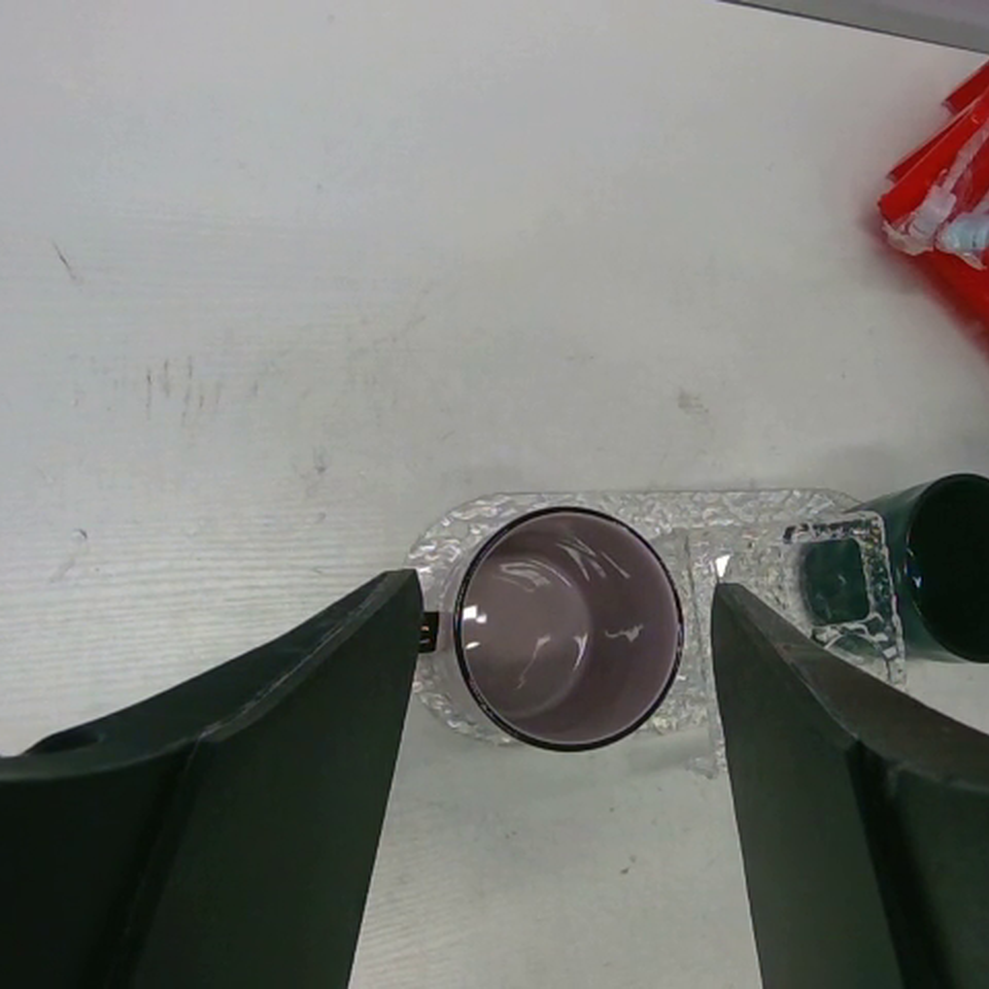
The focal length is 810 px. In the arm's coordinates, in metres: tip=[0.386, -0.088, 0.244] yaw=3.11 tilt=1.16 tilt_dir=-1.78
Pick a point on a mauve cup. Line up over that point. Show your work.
Mauve cup: at (567, 629)
Where the gripper would land: (387, 656)
Offset right in the image ≈ 0.081 m
Offset up in the image ≈ 0.016 m
Image right, in the arm's axes = (cos(yaw), sin(yaw)) = (cos(3.11), sin(3.11)) = (-1.000, 0.032)
Image up, in the arm's axes = (-sin(yaw), cos(yaw)) = (-0.032, -1.000)
Move = offset right × image right + offset up × image up = 0.081 × (-1.000, 0.032) + 0.016 × (-0.032, -1.000) = (-0.082, -0.013) m
New position = tip + move = (0.386, -0.088) + (-0.082, -0.013) = (0.304, -0.101) m
Distance to move = √((-0.082)² + (-0.013)²) = 0.083 m
Lined up to begin with (within 0.02 m)? 0.083 ≥ 0.02, so no
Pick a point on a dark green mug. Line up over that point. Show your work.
Dark green mug: at (975, 575)
Where the gripper would land: (387, 656)
Offset right in the image ≈ 0.290 m
Offset up in the image ≈ 0.048 m
Image right, in the arm's axes = (cos(yaw), sin(yaw)) = (cos(3.11), sin(3.11)) = (-1.000, 0.032)
Image up, in the arm's axes = (-sin(yaw), cos(yaw)) = (-0.032, -1.000)
Move = offset right × image right + offset up × image up = 0.290 × (-1.000, 0.032) + 0.048 × (-0.032, -1.000) = (-0.292, -0.039) m
New position = tip + move = (0.386, -0.088) + (-0.292, -0.039) = (0.094, -0.127) m
Distance to move = √((-0.292)² + (-0.039)²) = 0.295 m
Lined up to begin with (within 0.02 m)? 0.295 ≥ 0.02, so no
